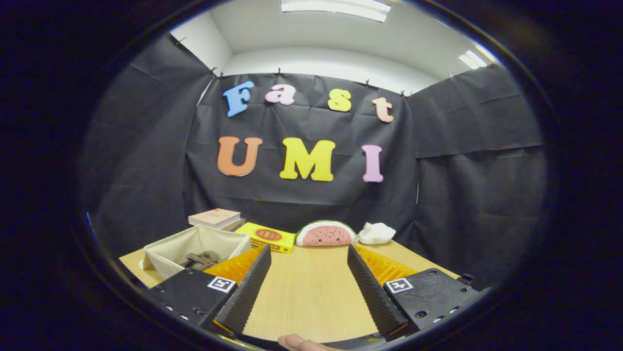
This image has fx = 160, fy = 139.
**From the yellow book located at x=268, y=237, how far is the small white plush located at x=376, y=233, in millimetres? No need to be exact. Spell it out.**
five hundred eleven millimetres

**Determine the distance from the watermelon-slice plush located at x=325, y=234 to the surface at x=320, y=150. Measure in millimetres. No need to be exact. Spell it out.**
six hundred thirty-nine millimetres

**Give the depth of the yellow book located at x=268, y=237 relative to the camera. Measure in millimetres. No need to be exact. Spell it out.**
six hundred thirty-one millimetres

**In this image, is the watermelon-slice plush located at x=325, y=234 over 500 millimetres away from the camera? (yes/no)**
yes

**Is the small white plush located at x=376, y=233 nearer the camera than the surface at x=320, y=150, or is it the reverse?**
the small white plush located at x=376, y=233

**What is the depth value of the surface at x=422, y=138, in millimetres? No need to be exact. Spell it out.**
one thousand twelve millimetres

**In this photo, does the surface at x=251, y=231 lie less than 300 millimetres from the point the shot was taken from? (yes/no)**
no

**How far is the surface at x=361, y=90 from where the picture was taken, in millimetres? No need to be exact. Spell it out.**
one thousand one hundred forty millimetres

